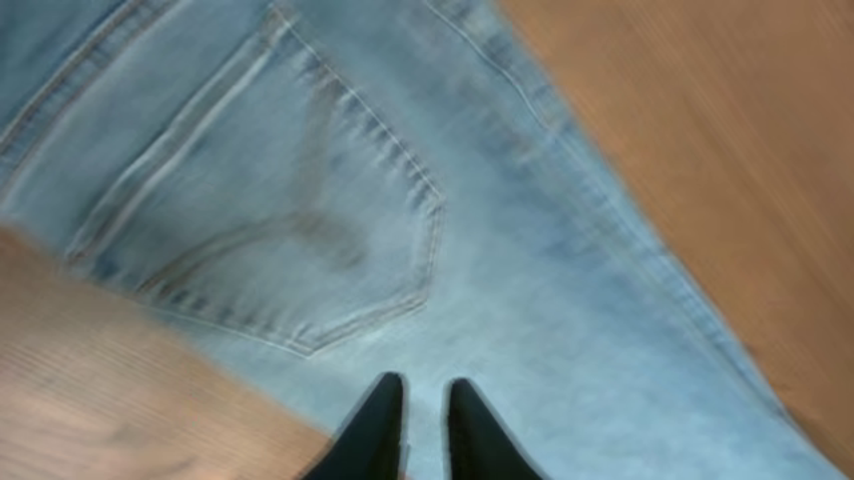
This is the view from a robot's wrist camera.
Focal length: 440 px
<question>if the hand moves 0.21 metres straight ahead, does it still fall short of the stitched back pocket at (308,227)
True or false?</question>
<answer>False</answer>
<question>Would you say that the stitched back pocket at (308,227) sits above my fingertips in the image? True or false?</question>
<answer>True.</answer>
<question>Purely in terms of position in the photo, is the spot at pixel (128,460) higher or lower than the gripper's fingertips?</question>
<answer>In the photo, the spot at pixel (128,460) appears lower than the gripper's fingertips.</answer>
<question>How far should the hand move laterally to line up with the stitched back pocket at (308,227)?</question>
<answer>7 centimetres to the left, roughly.</answer>
